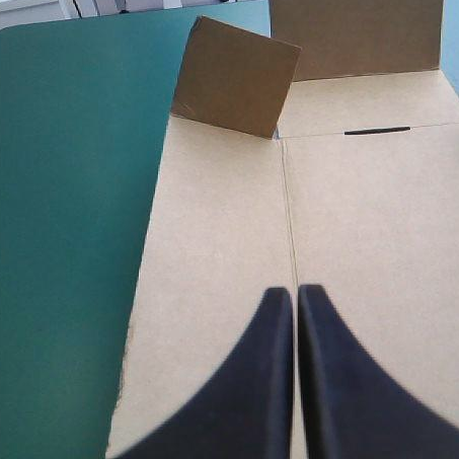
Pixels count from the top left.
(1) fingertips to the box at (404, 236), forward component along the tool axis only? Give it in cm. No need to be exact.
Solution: around 20 cm
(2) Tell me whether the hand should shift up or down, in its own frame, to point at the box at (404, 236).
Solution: down
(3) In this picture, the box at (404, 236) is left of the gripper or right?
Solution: right
